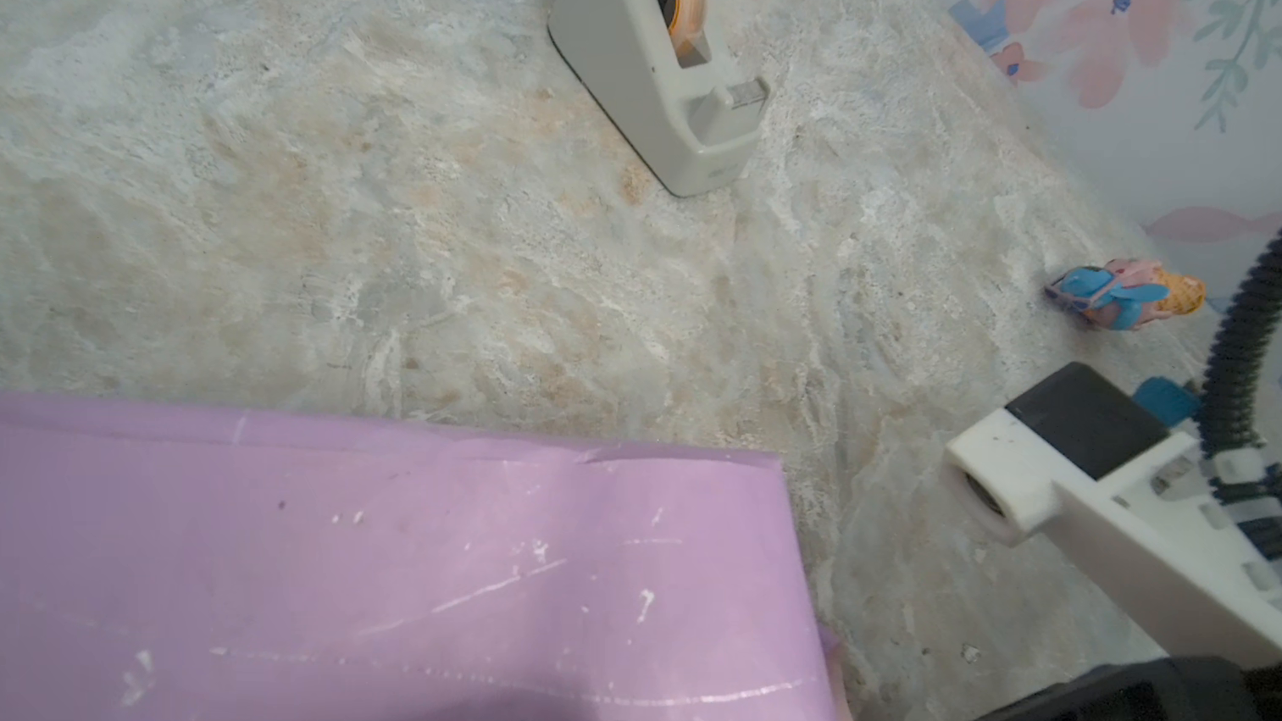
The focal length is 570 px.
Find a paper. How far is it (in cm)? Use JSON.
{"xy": [217, 610], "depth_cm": 9.3}
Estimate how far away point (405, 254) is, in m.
0.222
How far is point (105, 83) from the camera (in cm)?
21.0
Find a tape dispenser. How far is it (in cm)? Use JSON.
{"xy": [642, 74], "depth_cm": 26.2}
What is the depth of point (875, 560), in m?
0.237
